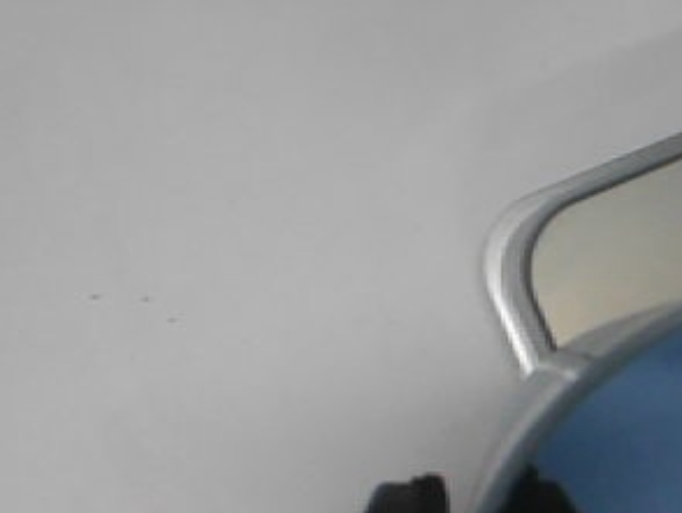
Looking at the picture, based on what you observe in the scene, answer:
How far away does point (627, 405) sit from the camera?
0.593 feet

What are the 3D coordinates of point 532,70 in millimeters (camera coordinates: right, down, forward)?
(55, -53, 325)

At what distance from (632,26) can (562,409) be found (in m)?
0.180

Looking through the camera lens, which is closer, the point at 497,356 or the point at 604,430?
the point at 604,430

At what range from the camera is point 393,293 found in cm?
31.4

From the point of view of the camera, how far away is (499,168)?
319mm

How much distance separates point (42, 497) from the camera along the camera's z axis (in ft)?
1.005

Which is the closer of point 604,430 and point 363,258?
point 604,430

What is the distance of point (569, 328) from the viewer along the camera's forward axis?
0.273 meters

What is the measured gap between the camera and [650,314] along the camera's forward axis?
268 millimetres

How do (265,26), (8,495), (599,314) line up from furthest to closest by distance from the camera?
1. (265,26)
2. (8,495)
3. (599,314)

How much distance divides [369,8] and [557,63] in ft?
0.185

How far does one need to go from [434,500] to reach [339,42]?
228mm

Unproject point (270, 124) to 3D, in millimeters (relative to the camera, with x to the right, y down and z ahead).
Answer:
(-19, -37, 325)

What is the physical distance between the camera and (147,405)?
310 mm

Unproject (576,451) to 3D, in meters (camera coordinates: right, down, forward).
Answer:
(0.038, 0.032, 0.182)

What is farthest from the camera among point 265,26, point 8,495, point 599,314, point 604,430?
point 265,26

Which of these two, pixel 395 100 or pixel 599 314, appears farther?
pixel 395 100

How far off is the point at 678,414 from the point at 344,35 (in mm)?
182

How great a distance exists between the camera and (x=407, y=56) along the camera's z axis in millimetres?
327

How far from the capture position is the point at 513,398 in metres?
0.295

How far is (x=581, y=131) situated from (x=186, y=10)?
0.117 metres
